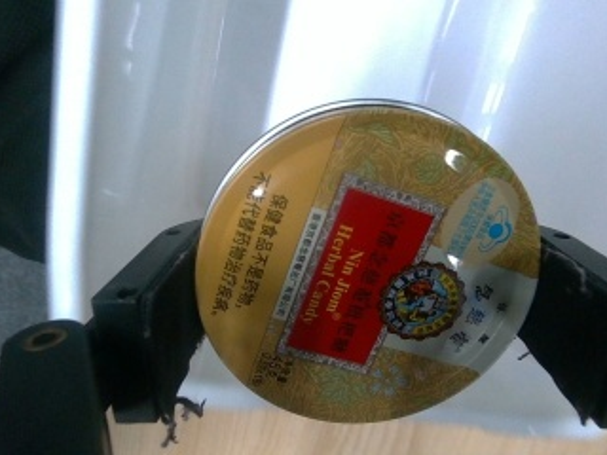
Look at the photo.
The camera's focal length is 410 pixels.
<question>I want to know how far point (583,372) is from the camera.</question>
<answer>3.0 inches</answer>
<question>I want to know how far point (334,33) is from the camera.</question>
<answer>8.0 inches</answer>
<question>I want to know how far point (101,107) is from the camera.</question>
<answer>8.1 inches</answer>
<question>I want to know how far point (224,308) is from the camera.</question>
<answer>3.3 inches</answer>
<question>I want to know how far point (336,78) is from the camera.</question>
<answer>8.3 inches</answer>
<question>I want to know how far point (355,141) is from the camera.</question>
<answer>2.8 inches</answer>
